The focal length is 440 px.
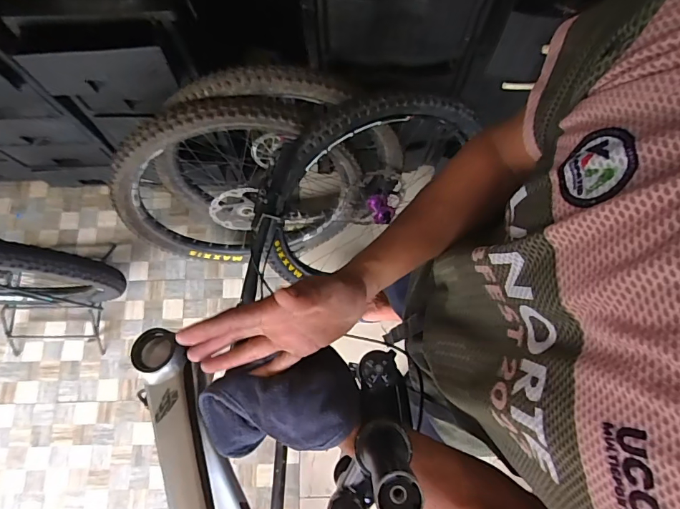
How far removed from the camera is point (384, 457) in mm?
396

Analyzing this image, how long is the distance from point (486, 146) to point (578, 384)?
0.273m

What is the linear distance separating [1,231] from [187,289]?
0.746 m

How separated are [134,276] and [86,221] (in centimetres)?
29.6

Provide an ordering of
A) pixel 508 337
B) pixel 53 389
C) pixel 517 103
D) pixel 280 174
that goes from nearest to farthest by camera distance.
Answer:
pixel 508 337, pixel 280 174, pixel 517 103, pixel 53 389

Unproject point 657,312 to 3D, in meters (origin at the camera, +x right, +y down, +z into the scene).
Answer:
(0.151, 0.027, 0.207)

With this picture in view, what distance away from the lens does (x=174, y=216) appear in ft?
5.146

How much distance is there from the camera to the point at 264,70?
92.7 centimetres

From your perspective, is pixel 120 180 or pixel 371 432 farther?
pixel 120 180

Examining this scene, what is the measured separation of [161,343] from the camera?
19.88 inches

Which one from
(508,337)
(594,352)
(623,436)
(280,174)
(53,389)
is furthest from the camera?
(53,389)

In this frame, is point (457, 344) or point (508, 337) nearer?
point (508, 337)

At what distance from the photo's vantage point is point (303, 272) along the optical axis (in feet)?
4.203

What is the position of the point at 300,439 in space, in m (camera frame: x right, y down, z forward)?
(-0.040, 0.187, 0.439)

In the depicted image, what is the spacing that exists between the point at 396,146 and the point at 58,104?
881mm

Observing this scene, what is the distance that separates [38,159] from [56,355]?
2.147 ft

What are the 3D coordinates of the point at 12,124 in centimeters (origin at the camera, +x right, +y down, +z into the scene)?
(-92.6, -36.9, 123.1)

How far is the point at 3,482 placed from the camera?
1368mm

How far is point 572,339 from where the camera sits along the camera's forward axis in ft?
0.867

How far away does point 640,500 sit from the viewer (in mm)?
214

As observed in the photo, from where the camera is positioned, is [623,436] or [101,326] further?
[101,326]

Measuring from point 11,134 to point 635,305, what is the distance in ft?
5.224

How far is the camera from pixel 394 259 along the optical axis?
1.432 feet
